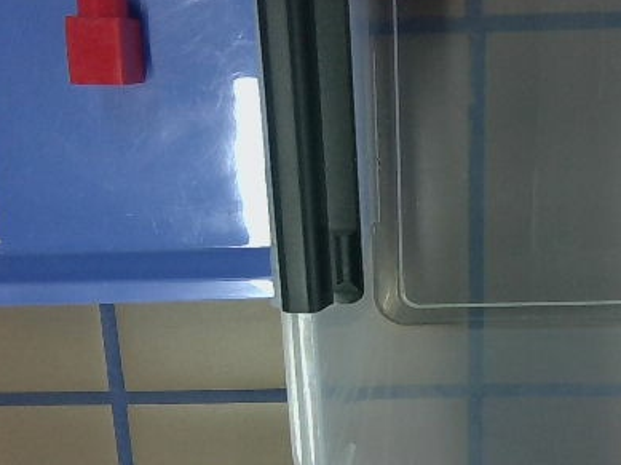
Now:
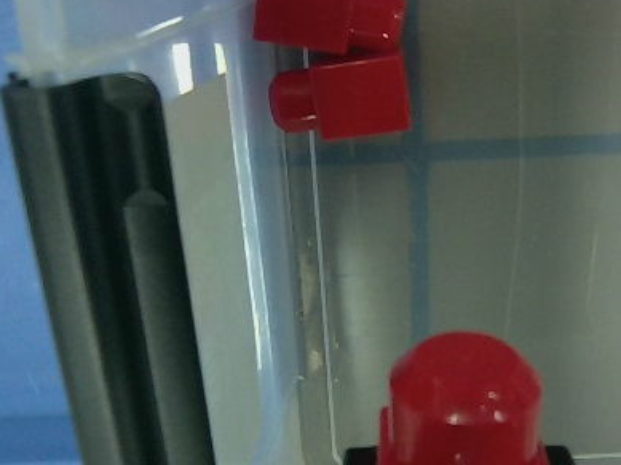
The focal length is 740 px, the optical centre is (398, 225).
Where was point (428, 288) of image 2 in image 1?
[483, 142]
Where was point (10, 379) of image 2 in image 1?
[135, 220]
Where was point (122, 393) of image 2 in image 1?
[299, 58]
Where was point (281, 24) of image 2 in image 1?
out of view
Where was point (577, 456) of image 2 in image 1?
[607, 300]
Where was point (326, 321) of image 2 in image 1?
[398, 171]
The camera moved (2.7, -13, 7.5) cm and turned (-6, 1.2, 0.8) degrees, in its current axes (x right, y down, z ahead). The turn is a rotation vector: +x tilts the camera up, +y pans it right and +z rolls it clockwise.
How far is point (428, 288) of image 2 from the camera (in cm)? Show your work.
Same point in image 1: (483, 142)
Lens distortion: small
Corrected for the turn = (483, 142) rotated by (6, -1.2, -0.8) degrees = (467, 61)
Shift in y = 61 − 288 = -227 px
Pixels from centre = 61 − 225 = -164 px
Depth = (focal length × move down − pixels from centre × move ahead) / shift = (740 × (-13) − (-164) × 7.5) / (-227) = (-9620 − (-1230)) / (-227) = -8390 / (-227) = 37.0 cm
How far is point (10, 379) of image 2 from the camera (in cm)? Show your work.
Same point in image 1: (135, 220)
Lens distortion: small
Corrected for the turn = (135, 220) rotated by (6, -1.2, -0.8) degrees = (115, 146)
Shift in y = 146 − 379 = -233 px
Pixels from centre = 146 − 225 = -79 px
Depth = (focal length × move down − pixels from centre × move ahead) / shift = (740 × (-13) − (-79) × 7.5) / (-233) = (-9620 − (-592.5)) / (-233) = -9027.5 / (-233) = 38.7 cm
